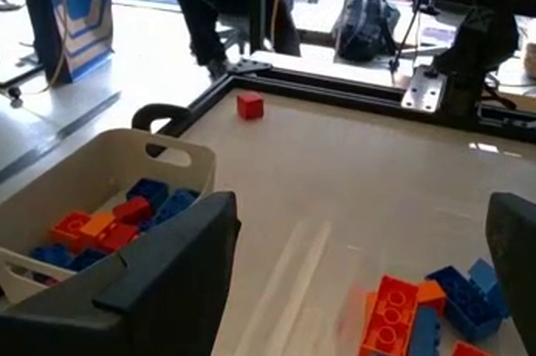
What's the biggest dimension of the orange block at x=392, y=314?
6.0 cm
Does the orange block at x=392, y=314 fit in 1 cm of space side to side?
no
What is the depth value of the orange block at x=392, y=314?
37.9 cm
